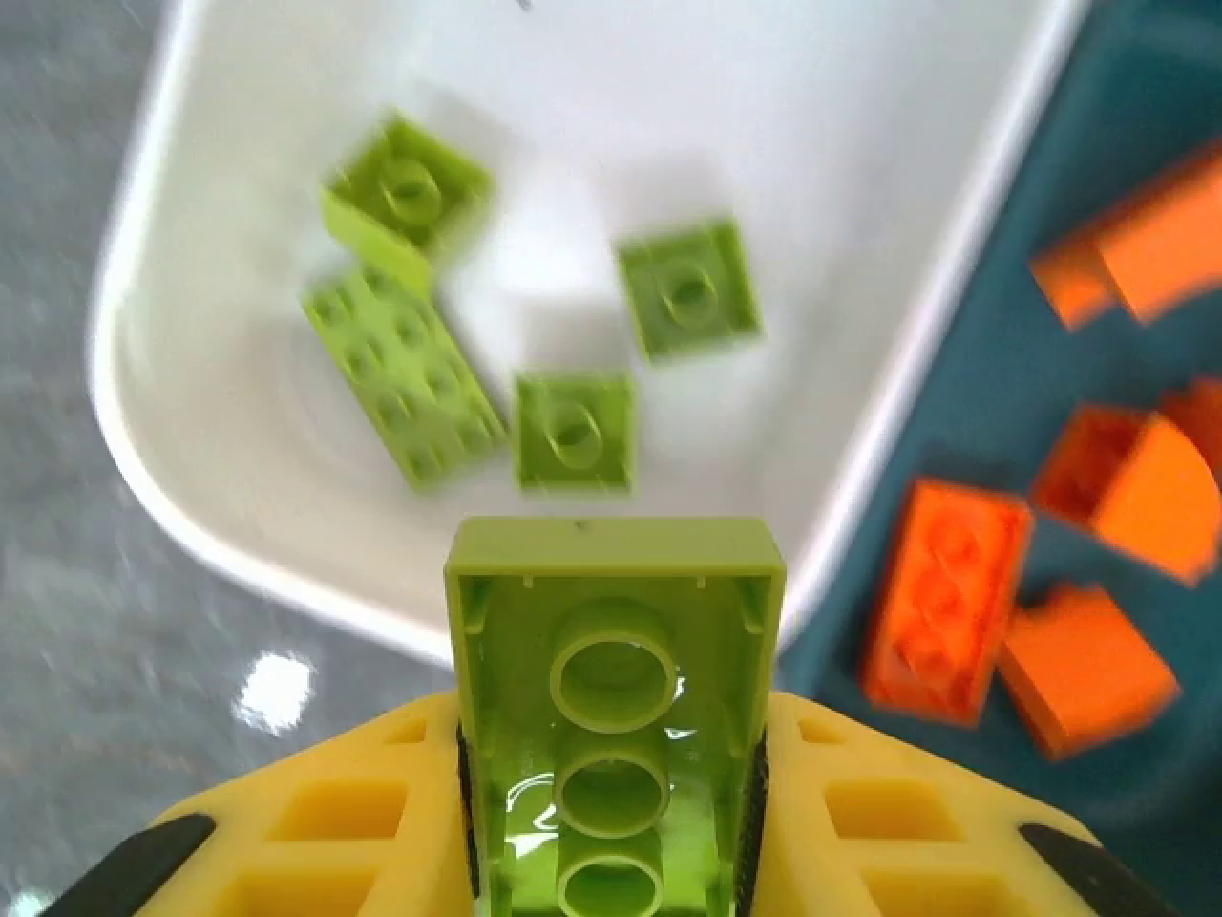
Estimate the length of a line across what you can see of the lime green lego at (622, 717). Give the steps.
Real size: about 3.1 cm
Opposite edges: (463, 717), (764, 717)
Size in the image = 764 - 463 = 301 px
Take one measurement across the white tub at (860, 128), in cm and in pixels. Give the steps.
Real size: about 17.4 cm
Opposite edges: (92, 331), (942, 331)
Size in the image = 942 - 92 = 850 px
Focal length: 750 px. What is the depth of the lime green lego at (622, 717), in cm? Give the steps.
Distance = focal length * real size / size in the image = 750 * 3.1 / 301 = 7.7 cm
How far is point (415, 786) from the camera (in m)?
0.068
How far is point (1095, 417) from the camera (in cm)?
20.9
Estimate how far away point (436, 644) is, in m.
0.161
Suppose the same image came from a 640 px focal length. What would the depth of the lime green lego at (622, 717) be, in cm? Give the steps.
Distance = focal length * real size / size in the image = 640 * 3.1 / 301 = 6.6 cm
